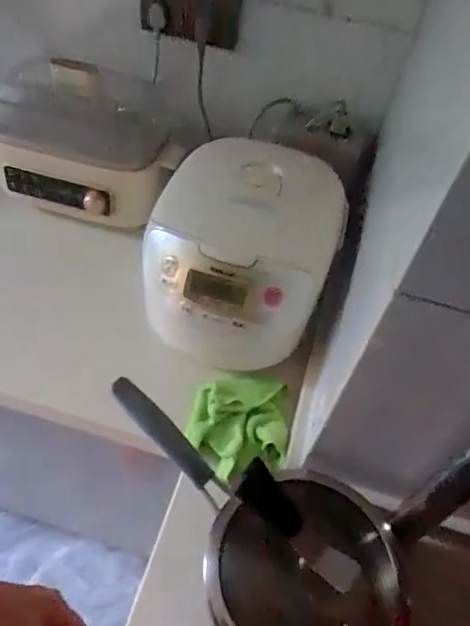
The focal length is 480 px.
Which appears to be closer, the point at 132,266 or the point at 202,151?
the point at 202,151

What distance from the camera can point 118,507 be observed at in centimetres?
127.6

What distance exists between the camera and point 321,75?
915 mm

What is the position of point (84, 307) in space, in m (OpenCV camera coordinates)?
(-0.300, -0.010, 0.954)

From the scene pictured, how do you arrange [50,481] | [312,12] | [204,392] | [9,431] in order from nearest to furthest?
[204,392] < [312,12] < [9,431] < [50,481]

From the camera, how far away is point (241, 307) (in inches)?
23.61

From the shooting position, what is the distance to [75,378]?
1.013 metres

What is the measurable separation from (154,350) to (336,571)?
41.4 centimetres

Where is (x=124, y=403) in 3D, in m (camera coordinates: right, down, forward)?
(-0.123, 0.101, 0.536)

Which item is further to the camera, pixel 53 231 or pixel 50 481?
pixel 50 481

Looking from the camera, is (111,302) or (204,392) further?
(111,302)

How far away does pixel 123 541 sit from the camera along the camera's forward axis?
1.279 metres

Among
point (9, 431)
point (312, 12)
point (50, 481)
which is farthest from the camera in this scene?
point (50, 481)

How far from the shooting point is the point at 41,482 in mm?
1214

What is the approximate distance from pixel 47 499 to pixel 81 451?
0.169 metres

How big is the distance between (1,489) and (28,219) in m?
0.696

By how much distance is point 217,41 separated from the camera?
72.6 cm

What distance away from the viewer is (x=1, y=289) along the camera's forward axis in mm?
972

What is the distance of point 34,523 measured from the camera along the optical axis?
4.056 feet

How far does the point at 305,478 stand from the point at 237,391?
6.95 inches

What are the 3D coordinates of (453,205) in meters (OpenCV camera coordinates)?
(0.134, -0.066, 0.295)

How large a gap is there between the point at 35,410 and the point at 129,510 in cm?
73.9

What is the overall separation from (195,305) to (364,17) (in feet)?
1.965
